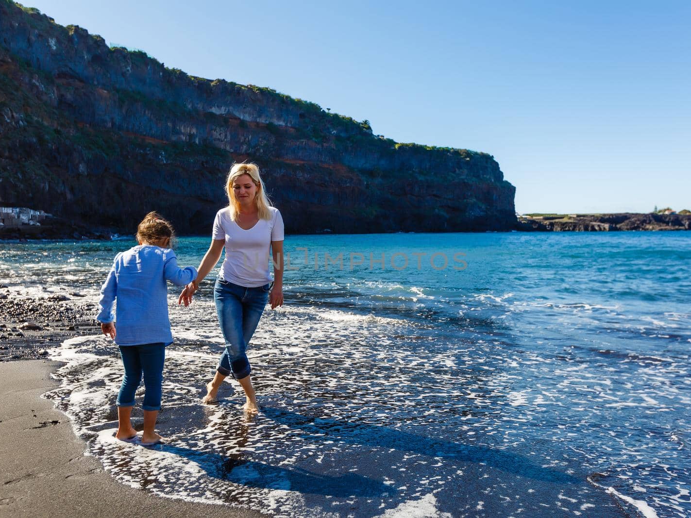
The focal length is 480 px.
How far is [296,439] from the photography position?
144 inches

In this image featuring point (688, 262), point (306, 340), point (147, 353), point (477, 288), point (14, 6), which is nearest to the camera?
point (147, 353)

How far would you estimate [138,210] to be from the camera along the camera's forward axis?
71340 mm

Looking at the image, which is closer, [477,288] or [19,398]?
[19,398]

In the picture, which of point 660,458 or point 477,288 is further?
point 477,288

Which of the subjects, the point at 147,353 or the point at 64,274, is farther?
the point at 64,274

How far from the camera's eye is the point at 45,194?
57.2 meters

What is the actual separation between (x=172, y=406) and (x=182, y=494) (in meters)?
1.66

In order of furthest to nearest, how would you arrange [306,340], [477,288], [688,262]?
[688,262] > [477,288] > [306,340]

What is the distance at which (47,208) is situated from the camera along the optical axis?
187 ft

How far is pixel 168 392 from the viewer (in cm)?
474

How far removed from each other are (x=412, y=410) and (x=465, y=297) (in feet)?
33.5

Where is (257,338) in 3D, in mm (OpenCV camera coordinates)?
(-1386, 1245, 7579)

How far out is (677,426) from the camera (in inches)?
164

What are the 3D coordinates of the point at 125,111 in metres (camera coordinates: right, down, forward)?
(-34.96, -23.47, 77.11)

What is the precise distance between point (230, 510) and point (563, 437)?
8.75 feet

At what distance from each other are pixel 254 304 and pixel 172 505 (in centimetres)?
172

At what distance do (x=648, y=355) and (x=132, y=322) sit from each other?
23.7ft

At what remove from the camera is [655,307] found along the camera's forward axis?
13099 mm

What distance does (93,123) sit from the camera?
7208cm

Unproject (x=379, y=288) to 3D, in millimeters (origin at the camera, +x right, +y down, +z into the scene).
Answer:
(1159, 979, 16092)

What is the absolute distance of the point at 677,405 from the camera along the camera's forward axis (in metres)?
4.79

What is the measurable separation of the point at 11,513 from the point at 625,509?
3.36m
